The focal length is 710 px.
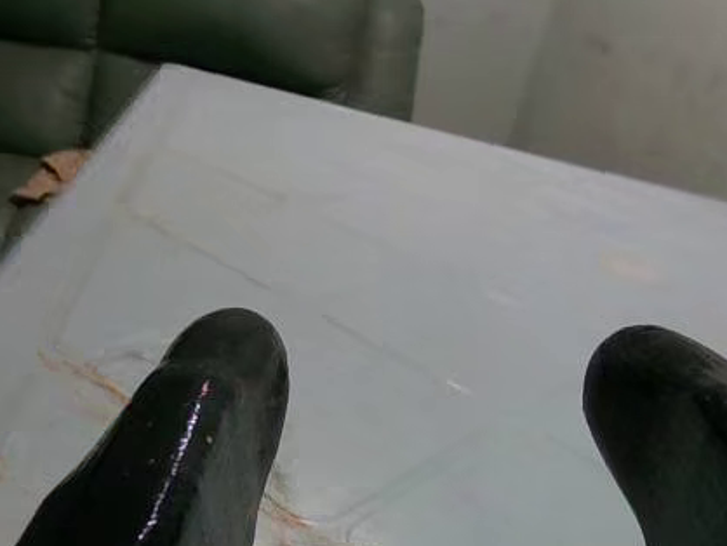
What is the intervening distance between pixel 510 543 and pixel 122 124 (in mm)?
425

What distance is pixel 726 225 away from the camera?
79.1 cm

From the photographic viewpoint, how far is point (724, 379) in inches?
3.00

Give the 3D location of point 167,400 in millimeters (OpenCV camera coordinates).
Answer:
(-20, 13, 74)

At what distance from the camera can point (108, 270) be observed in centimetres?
31.0

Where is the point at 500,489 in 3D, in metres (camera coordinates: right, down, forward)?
(0.046, 0.074, 0.237)

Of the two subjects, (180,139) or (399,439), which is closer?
(399,439)

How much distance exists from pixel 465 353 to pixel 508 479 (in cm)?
8.8

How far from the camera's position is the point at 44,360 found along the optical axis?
237 mm

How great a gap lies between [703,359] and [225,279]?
26.9cm

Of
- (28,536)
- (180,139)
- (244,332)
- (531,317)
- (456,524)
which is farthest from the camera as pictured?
(180,139)

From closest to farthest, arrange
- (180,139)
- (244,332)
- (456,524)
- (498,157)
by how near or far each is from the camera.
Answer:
(244,332) < (456,524) < (180,139) < (498,157)

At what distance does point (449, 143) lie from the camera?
2.562 feet

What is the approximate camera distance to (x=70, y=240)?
324mm

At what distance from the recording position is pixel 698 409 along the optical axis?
75 millimetres

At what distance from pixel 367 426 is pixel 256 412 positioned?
170 mm

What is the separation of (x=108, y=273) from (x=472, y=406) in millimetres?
165

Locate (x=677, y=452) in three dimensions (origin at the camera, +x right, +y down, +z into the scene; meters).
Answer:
(0.036, 0.021, 0.078)

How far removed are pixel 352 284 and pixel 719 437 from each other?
0.295 meters

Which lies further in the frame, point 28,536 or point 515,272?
point 515,272

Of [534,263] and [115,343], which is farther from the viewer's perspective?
[534,263]

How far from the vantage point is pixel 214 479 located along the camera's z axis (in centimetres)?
6.9

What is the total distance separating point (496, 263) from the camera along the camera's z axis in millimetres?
456
